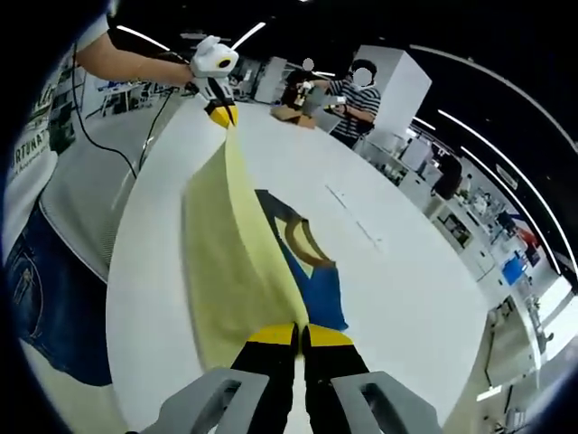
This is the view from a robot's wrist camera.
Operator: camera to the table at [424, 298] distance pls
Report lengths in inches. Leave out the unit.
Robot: 14.7
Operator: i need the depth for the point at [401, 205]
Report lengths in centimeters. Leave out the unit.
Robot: 75.9
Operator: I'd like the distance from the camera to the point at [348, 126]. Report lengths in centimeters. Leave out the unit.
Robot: 136.8
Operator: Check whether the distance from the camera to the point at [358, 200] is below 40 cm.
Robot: no
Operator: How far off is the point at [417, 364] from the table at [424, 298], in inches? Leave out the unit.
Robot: 7.4
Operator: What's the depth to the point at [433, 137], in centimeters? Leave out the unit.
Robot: 390.2
